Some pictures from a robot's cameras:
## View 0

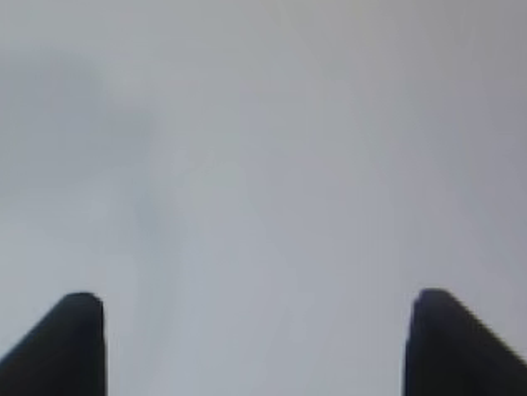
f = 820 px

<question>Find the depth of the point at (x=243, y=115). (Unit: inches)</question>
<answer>Seen from the camera, the point at (x=243, y=115) lies at a depth of 16.1 in.</answer>
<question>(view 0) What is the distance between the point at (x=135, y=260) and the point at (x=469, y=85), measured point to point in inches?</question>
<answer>The straight-line distance between the point at (x=135, y=260) and the point at (x=469, y=85) is 7.4 in.</answer>
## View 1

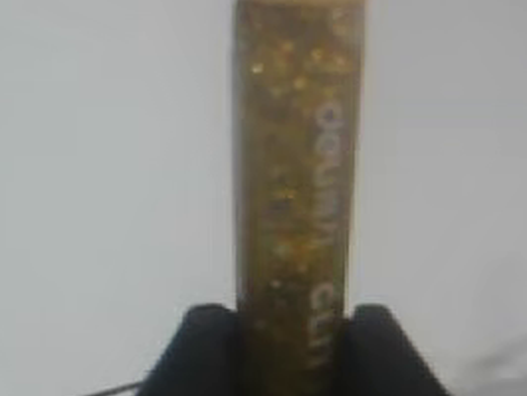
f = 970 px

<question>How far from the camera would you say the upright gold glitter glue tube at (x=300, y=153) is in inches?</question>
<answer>The upright gold glitter glue tube at (x=300, y=153) is at a depth of 3.9 in.</answer>
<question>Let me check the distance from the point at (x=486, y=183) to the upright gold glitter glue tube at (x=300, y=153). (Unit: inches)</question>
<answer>The actual distance between the point at (x=486, y=183) and the upright gold glitter glue tube at (x=300, y=153) is close to 17.3 in.</answer>
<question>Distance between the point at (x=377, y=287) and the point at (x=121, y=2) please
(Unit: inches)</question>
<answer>The straight-line distance between the point at (x=377, y=287) and the point at (x=121, y=2) is 11.0 in.</answer>
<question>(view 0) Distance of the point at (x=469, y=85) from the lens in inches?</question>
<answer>By my estimate, the point at (x=469, y=85) is 16.1 in from the camera.</answer>
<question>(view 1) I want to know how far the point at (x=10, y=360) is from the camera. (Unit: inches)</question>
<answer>The depth of the point at (x=10, y=360) is 14.4 in.</answer>
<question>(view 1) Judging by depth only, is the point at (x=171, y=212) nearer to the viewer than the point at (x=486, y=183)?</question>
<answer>Yep</answer>
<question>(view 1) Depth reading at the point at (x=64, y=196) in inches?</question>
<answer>From the lens, the point at (x=64, y=196) is about 17.6 in away.</answer>
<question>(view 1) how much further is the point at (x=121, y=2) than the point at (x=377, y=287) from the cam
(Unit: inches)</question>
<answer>Depth-wise, the point at (x=121, y=2) exceeds the point at (x=377, y=287) by 7.0 in.</answer>
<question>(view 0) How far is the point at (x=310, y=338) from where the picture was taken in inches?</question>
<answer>The camera is separated from the point at (x=310, y=338) by 15.7 in.</answer>
